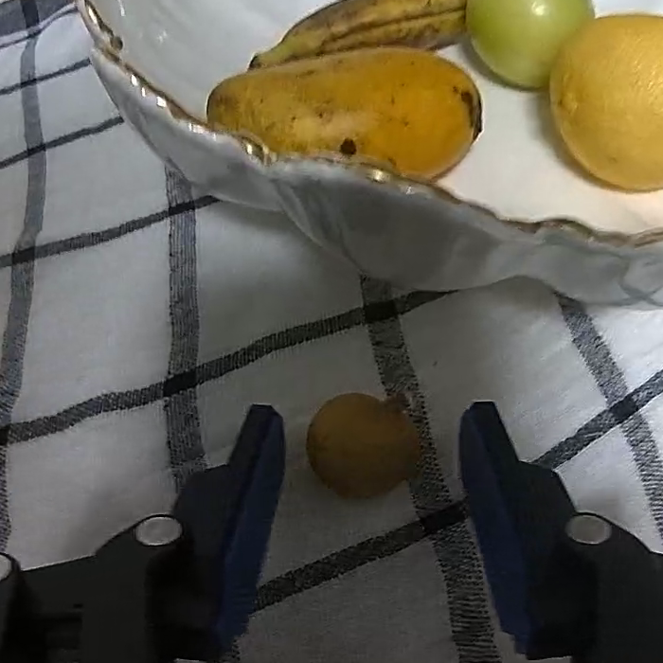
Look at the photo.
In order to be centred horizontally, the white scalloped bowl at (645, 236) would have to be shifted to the left.
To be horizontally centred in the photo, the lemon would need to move left.
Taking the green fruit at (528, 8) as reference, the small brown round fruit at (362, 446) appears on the left side in the photo.
